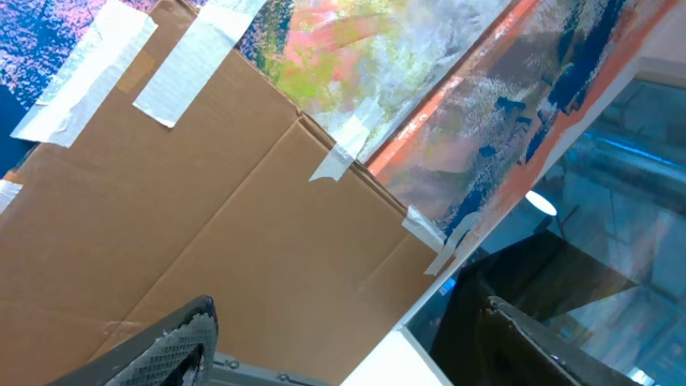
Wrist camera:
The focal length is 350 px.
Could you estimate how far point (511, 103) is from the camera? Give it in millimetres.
Approximately 708 millimetres.
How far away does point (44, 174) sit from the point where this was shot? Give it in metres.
The camera is 0.375 metres from point (44, 174).
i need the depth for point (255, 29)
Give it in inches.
Estimated at 16.4 inches.
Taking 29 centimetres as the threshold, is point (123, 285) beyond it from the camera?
Yes.
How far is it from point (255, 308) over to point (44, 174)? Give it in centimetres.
Somewhere around 38.0 centimetres.
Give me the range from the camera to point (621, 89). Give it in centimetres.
88.5 centimetres.
